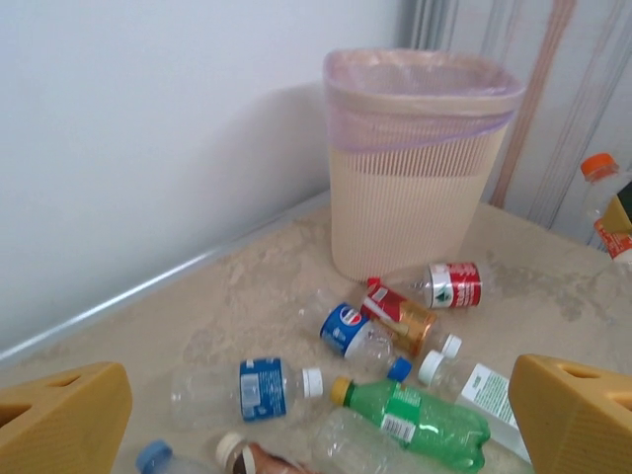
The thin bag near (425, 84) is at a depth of 62.6 cm.
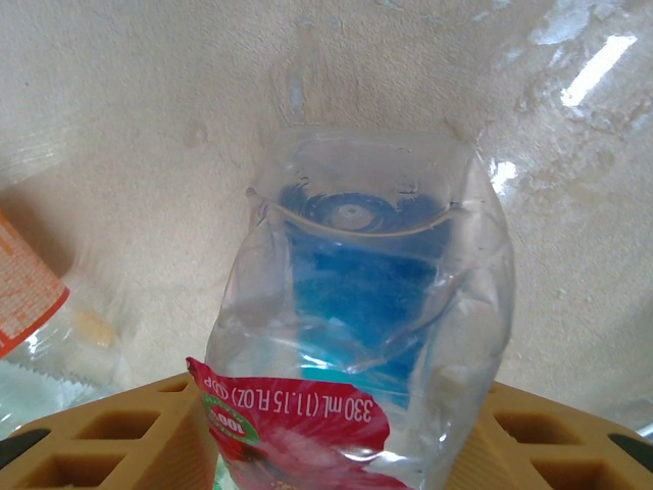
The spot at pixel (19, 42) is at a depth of 11.4 cm.
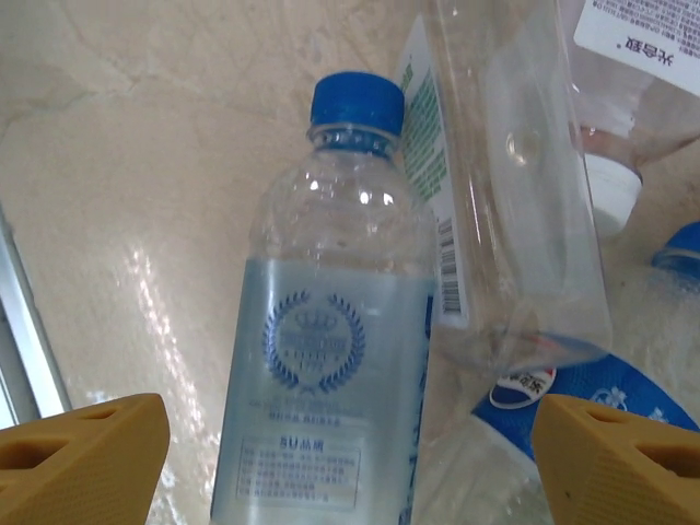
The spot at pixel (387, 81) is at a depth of 13.9 cm.
